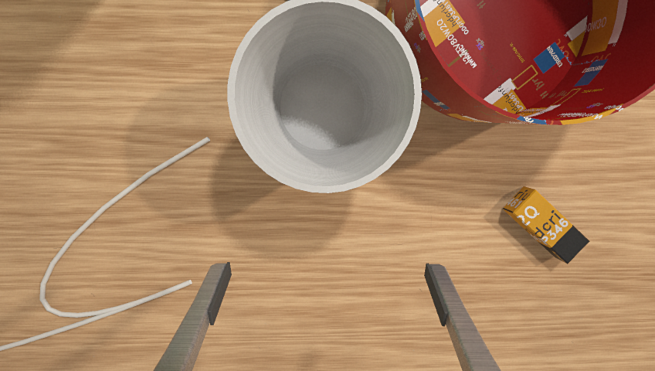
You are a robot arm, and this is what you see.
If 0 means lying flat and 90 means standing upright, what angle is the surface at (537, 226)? About 1 degree.
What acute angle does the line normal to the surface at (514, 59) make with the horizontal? About 90 degrees.
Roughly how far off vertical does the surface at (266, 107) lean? About 10 degrees.
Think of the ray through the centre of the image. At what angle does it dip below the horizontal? About 82 degrees.
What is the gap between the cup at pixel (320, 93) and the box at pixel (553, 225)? About 0.103 m.
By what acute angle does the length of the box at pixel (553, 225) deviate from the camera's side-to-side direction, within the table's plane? About 41 degrees.
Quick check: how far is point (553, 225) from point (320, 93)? About 0.167 m.
